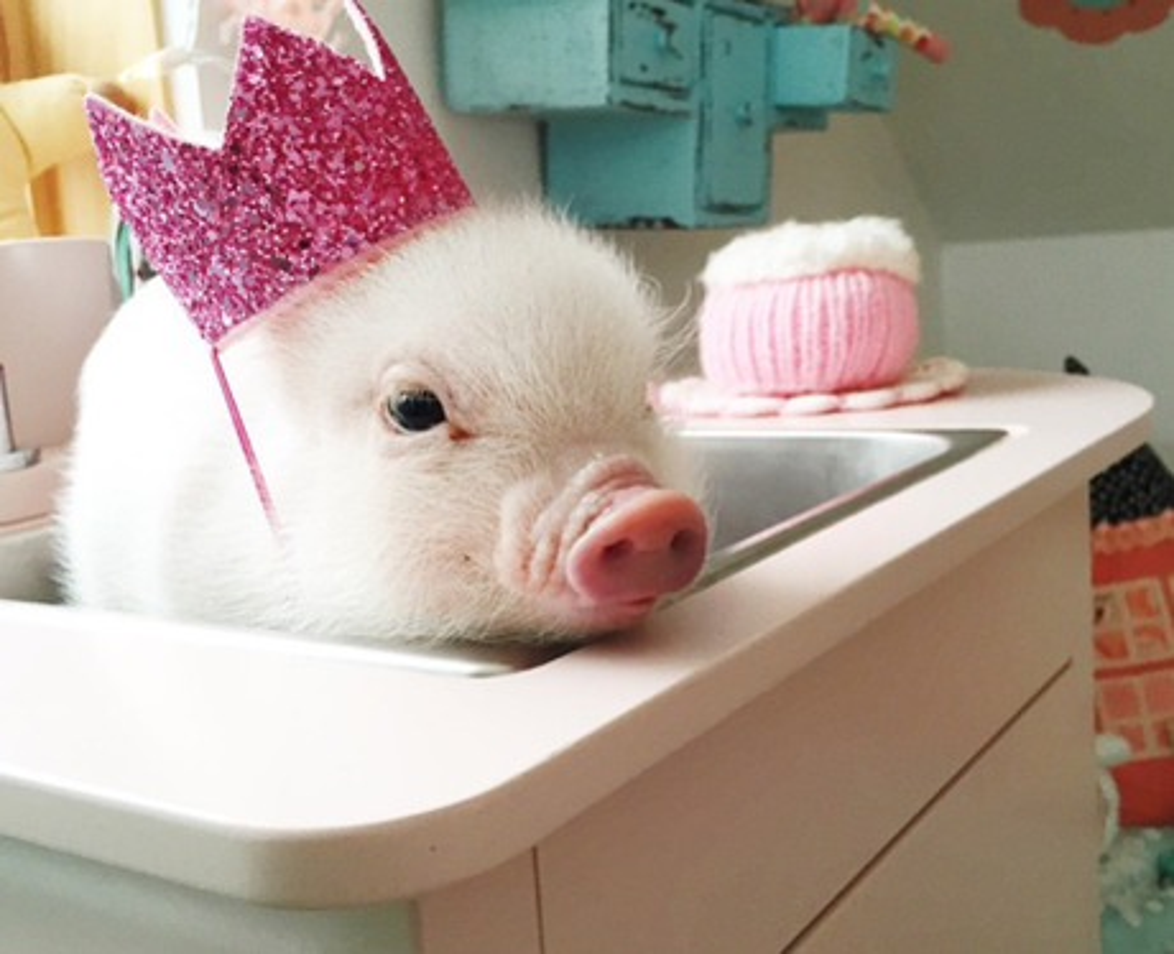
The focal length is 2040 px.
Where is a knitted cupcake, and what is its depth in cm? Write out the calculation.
Location: (810, 309)
Edges: (700, 337), (920, 279)
Size in the image = sqrt((920 - 700)**2 + (337 - 279)**2) = 228 px
Real size ~ 8.6 cm
Depth = focal length * real size / size in the image = 2040 * 8.6 / 228 = 76.9 cm
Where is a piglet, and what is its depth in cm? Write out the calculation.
Location: (396, 450)
Edges: (65, 491), (652, 419)
Size in the image = sqrt((652 - 65)**2 + (491 - 419)**2) = 591 px
Real size ~ 14.2 cm
Depth = focal length * real size / size in the image = 2040 * 14.2 / 591 = 49.0 cm
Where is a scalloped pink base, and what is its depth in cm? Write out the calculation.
Location: (772, 406)
Edges: (654, 406), (965, 383)
Size in the image = sqrt((965 - 654)**2 + (406 - 383)**2) = 312 px
Real size ~ 12.1 cm
Depth = focal length * real size / size in the image = 2040 * 12.1 / 312 = 79.1 cm
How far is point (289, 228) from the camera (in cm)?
48.8
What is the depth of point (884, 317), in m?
0.77
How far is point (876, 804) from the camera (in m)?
0.57
